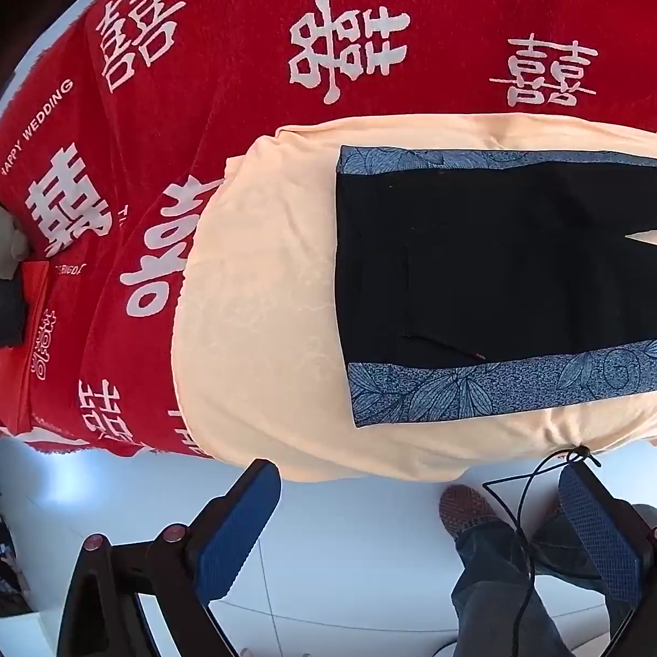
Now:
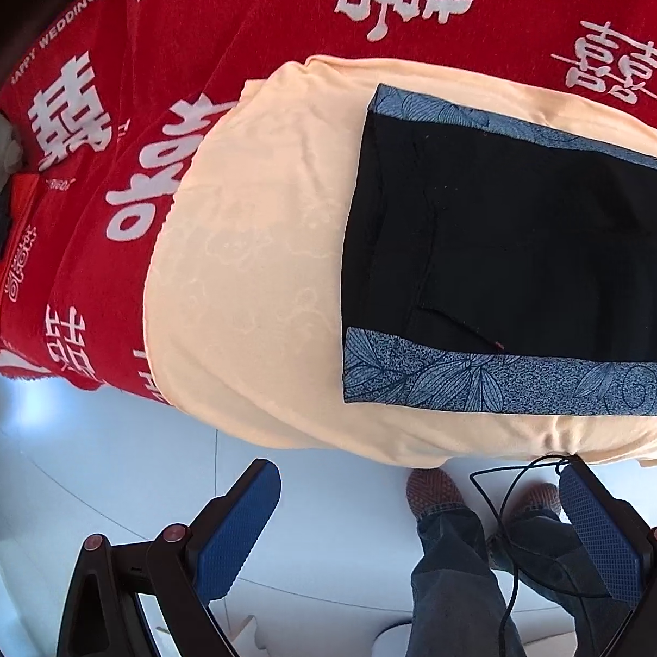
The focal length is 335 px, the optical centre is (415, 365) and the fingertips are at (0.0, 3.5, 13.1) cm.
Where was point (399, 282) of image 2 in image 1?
[384, 318]
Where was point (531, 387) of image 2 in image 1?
[515, 387]
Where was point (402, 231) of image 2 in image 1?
[379, 274]
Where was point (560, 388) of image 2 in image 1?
[542, 383]
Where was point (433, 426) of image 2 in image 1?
[438, 438]
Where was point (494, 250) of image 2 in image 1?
[462, 274]
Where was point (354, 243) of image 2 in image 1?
[343, 291]
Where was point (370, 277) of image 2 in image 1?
[359, 318]
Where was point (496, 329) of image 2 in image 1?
[475, 342]
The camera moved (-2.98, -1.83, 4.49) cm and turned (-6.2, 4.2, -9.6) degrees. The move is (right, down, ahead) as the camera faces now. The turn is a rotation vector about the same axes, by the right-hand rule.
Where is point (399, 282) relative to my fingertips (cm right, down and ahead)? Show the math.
Match in image 1: (384, 318)
Lens distortion: small
With the camera's turn undone = (384, 318) rotated by (6.2, -4.2, 9.6) degrees = (370, 273)
Parallax in x = 370 − 399 = -29 px
Pixels from centre = 370 − 415 = -45 px
Depth = (focal length × move right − pixels from centre × move ahead) ÷ parallax = (335 × (-2.98) − (-45) × 4.49) ÷ (-29) = (-998.3 − (-202.05)) ÷ (-29) = -796.25 ÷ (-29) = 27.5 cm
Right of the camera = (x − centre x) × depth ÷ focal length = (399 − 415) × 27.5 ÷ 335 = -1.3 cm
Down from the camera = (y − centre y) × depth ÷ focal length = (282 − 365) × 27.5 ÷ 335 = -6.8 cm
Offset = (right, down, depth) − fingertips = (-1.3, -6.8, 27.5) − (0.0, 3.5, 13.1) = (-1.3, -10.3, 14.4) cm
Between the fingers? no
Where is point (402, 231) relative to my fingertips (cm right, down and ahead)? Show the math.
Match in image 1: (379, 274)
Lens distortion: small
With the camera's turn undone = (379, 274) rotated by (6.2, -4.2, 9.6) degrees = (372, 226)
Parallax in x = 372 − 402 = -30 px
Pixels from centre = 372 − 415 = -43 px
Depth = (focal length × move right − pixels from centre × move ahead) ÷ parallax = (335 × (-2.98) − (-43) × 4.49) ÷ (-30) = (-998.3 − (-193.07)) ÷ (-30) = -805.23 ÷ (-30) = 26.8 cm
Right of the camera ≈ -1.1 cm
Down from the camera ≈ -11.3 cm
Offset = (right, down, depth) − fingertips = (-1.1, -11.3, 26.8) − (0.0, 3.5, 13.1) = (-1.1, -14.8, 13.7) cm
Between the fingers? no
